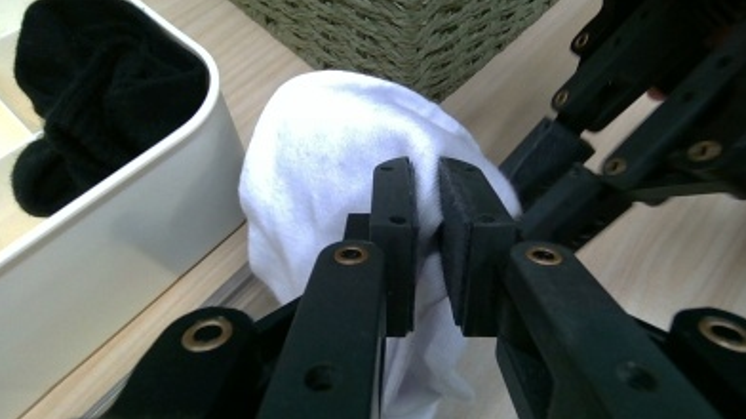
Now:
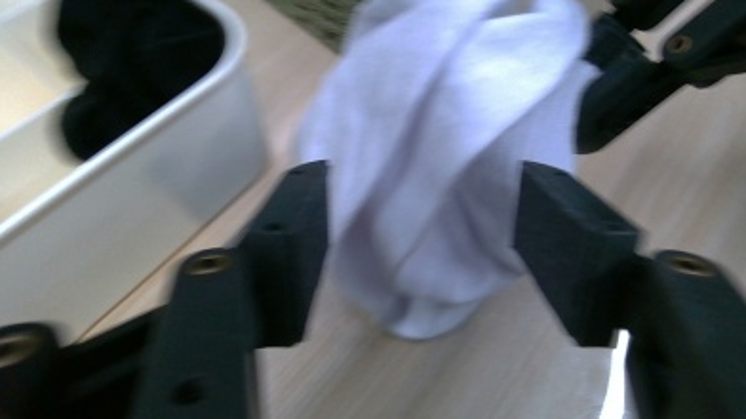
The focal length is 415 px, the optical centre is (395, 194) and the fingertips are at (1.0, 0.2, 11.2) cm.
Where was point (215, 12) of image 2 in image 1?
[199, 52]
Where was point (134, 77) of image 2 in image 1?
[107, 122]
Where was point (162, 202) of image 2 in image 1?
[130, 259]
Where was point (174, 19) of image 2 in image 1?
[155, 57]
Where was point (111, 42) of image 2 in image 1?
[82, 84]
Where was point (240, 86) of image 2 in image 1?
[221, 133]
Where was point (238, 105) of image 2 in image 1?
[216, 155]
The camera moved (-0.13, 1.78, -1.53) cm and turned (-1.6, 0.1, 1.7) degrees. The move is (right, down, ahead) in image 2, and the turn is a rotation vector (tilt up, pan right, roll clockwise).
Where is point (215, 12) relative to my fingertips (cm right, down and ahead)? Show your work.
Match in image 1: (199, 52)
Lens distortion: small
Corrected for the turn = (199, 52) rotated by (1.6, -0.1, -1.7) degrees = (192, 45)
Shift in y = 45 - 12 = 33 px
Pixels from centre = 45 - 194 = -149 px
Depth = (focal length * move down - pixels from centre * move ahead) / shift = (415 * 1.78 - (-149) * (-1.53)) / 33 = (738.7 - 227.97) / 33 = 510.73 / 33 = 15.5 cm
Right of the camera = (x - centre x) * depth / focal length = (215 - 395) * 15.5 / 415 = -6.7 cm
Down from the camera = (y - centre y) * depth / focal length = (12 - 194) * 15.5 / 415 = -6.8 cm
Offset = (right, down, depth) - fingertips = (-6.7, -6.8, 15.5) - (1.0, 0.2, 11.2) = (-7.7, -7.0, 4.3) cm
Would the fingertips close on that exact spot? no
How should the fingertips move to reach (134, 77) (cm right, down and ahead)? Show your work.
Match in image 1: (107, 122)
Lens distortion: small
Corrected for the turn = (107, 122) rotated by (1.6, -0.1, -1.7) degrees = (102, 119)
Shift in y = 119 - 77 = 42 px
Pixels from centre = 119 - 194 = -75 px
Depth = (focal length * move down - pixels from centre * move ahead) / shift = (415 * 1.78 - (-75) * (-1.53)) / 42 = (738.7 - 114.75) / 42 = 623.95 / 42 = 14.9 cm
Right of the camera: about -9.5 cm
Down from the camera: about -4.3 cm
Offset = (right, down, depth) - fingertips = (-9.5, -4.3, 14.9) - (1.0, 0.2, 11.2) = (-10.5, -4.5, 3.7) cm
Would the fingertips close on that exact spot? no
